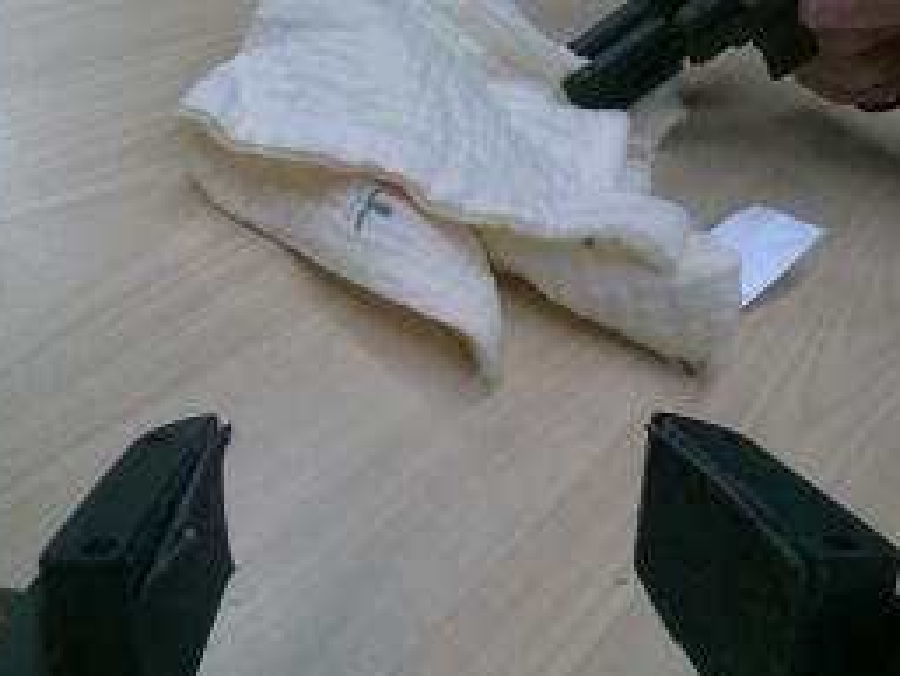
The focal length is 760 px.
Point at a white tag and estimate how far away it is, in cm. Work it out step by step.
Pixel: (765, 236)
Endpoints: (735, 214), (786, 272)
Apparent size = √((786 − 735)² + (272 − 214)²) = 77 px
True size ≈ 2.8 cm
Depth = focal length × true size / apparent size = 760 × 2.8 / 77 = 27.6 cm
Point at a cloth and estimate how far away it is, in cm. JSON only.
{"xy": [390, 138], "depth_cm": 20.6}
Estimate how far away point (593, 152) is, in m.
0.263
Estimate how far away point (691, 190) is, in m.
0.283
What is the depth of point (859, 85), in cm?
29.9
